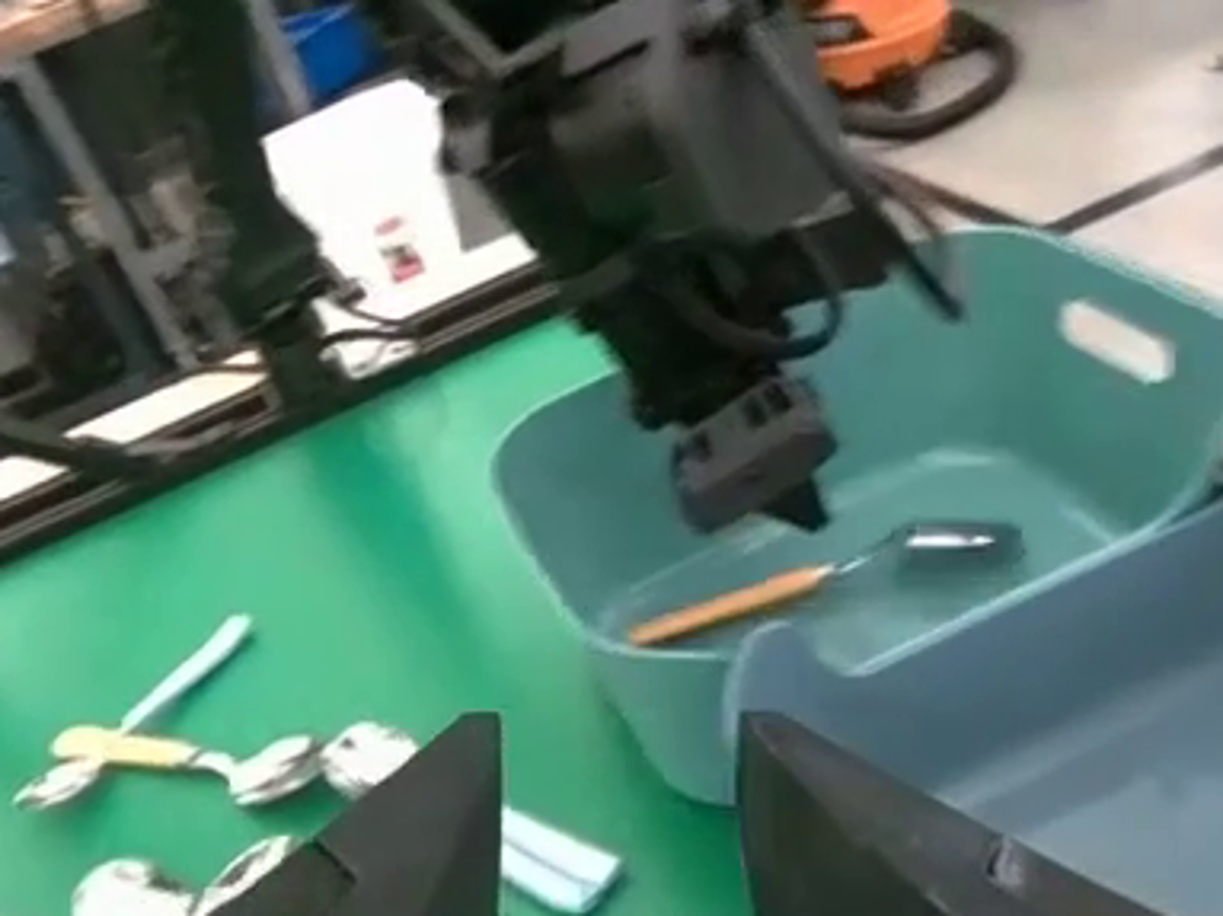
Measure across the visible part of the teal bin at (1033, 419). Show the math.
Physical size ≈ 28.5 cm
Opposite edges: (584, 637), (1147, 278)
Size in the image = √((1147 − 584)² + (637 − 278)²) = 668 px
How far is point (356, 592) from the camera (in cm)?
60.9
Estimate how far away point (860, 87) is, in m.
2.902
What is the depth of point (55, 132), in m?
2.407
